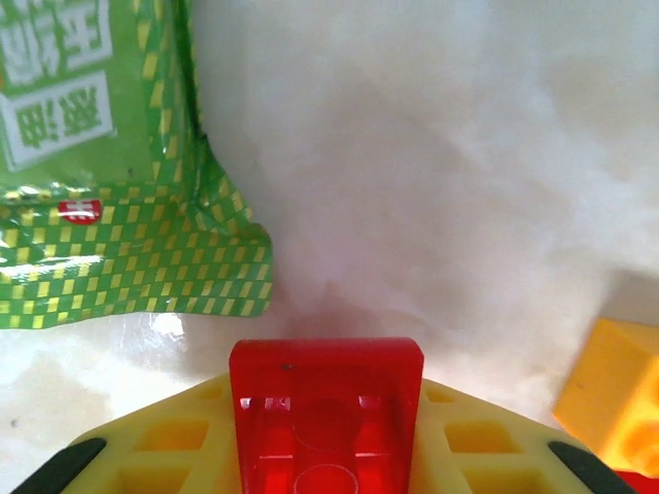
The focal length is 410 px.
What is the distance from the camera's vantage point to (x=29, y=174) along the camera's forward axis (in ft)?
0.21

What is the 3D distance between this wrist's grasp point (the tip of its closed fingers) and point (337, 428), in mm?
20

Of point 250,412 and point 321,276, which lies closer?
point 250,412

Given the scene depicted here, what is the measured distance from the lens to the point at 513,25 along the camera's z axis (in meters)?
0.08

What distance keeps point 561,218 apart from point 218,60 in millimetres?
84

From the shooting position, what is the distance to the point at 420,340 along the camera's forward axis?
0.336ft

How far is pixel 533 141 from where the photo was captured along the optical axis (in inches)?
3.50

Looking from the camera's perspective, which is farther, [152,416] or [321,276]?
[321,276]

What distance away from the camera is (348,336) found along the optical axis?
0.329 feet

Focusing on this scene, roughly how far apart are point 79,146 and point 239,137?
3.0cm

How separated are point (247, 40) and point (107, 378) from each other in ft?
0.27

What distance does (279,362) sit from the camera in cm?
7.4

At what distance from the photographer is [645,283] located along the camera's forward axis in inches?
4.08

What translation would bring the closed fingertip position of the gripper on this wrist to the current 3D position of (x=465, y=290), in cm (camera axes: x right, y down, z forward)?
(3.4, -2.4, 0.6)

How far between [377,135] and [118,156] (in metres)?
0.05

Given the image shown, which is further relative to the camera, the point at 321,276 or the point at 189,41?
the point at 321,276

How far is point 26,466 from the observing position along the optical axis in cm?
10.3

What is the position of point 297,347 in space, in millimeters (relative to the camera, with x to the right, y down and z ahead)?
(-5, 18, 75)

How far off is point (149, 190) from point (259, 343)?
0.03 metres

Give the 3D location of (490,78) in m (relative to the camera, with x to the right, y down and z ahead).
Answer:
(0.035, -0.036, 0.084)

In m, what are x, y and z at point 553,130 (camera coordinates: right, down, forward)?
(0.051, -0.027, 0.088)

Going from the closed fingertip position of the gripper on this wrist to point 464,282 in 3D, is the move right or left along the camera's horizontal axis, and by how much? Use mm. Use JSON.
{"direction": "right", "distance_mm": 34}

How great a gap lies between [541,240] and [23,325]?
116 mm

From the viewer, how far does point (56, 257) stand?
7.6 cm
